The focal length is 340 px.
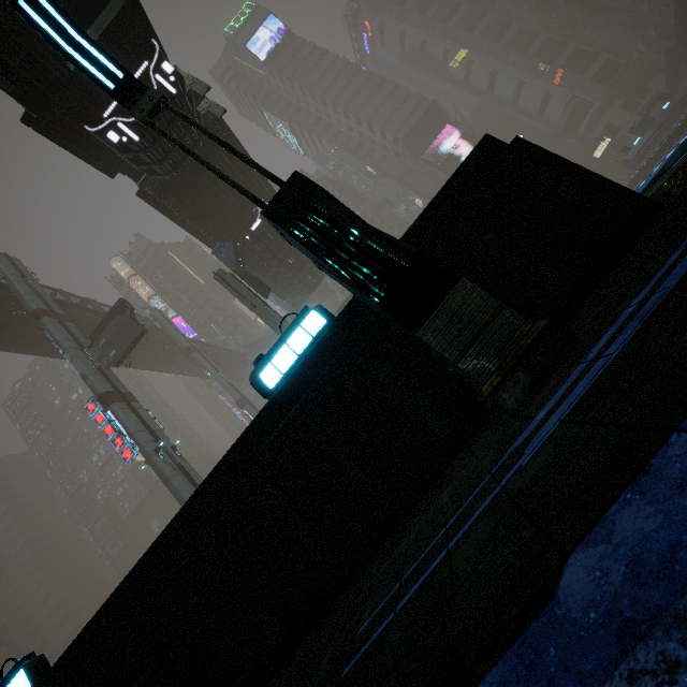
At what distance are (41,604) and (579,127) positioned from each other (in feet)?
469

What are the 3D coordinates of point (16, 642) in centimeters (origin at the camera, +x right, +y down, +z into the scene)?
(-6506, 5951, 6838)

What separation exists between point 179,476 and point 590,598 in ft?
73.2

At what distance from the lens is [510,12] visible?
76.5 meters

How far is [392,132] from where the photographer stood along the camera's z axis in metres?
60.9

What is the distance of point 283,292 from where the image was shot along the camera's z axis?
106 feet

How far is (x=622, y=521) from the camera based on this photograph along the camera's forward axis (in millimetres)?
790

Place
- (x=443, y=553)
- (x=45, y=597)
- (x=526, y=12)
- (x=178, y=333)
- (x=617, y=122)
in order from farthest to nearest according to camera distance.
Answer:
(x=526, y=12) → (x=45, y=597) → (x=617, y=122) → (x=178, y=333) → (x=443, y=553)

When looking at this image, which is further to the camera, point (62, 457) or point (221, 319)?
point (62, 457)

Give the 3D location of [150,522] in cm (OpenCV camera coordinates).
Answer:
(-3692, 3424, 6581)

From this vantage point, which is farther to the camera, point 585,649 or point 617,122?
point 617,122

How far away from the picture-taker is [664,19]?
62438 mm

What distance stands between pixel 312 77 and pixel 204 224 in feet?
214

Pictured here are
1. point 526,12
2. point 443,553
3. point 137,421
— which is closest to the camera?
point 443,553

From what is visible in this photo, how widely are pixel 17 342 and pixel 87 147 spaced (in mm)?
24476

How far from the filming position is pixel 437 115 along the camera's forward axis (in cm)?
6097

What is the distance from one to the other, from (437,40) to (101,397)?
312 ft

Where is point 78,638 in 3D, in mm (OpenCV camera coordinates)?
(-3256, 3626, 4227)

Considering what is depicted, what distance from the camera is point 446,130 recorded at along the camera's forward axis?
211ft

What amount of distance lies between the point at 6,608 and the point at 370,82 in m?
127

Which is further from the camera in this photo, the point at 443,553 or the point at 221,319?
the point at 221,319

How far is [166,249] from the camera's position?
258 feet

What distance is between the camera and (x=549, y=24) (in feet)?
238
